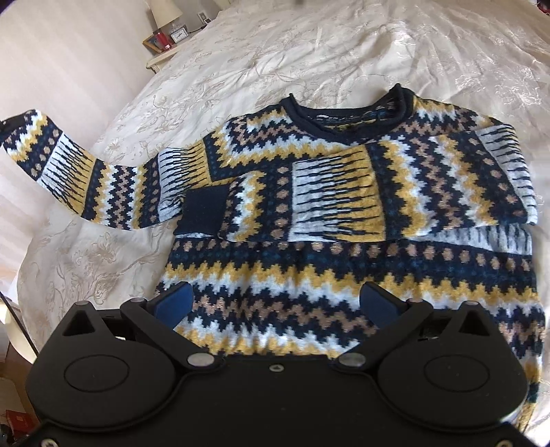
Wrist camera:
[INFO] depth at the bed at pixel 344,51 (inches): 15.3
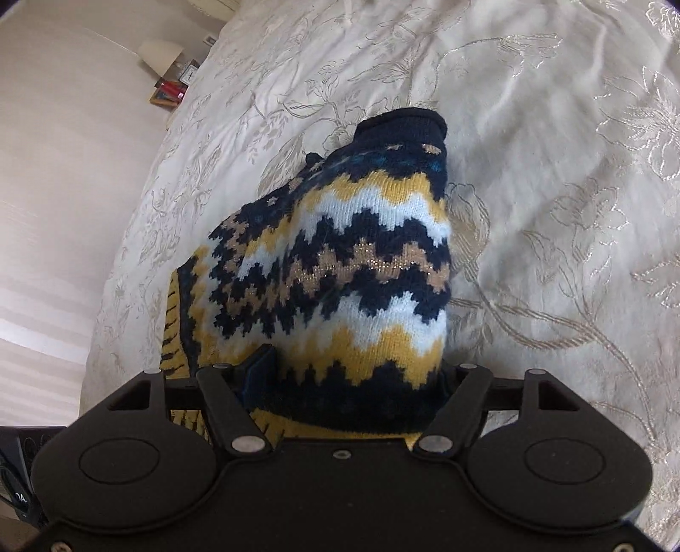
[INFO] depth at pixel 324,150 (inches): 7.9
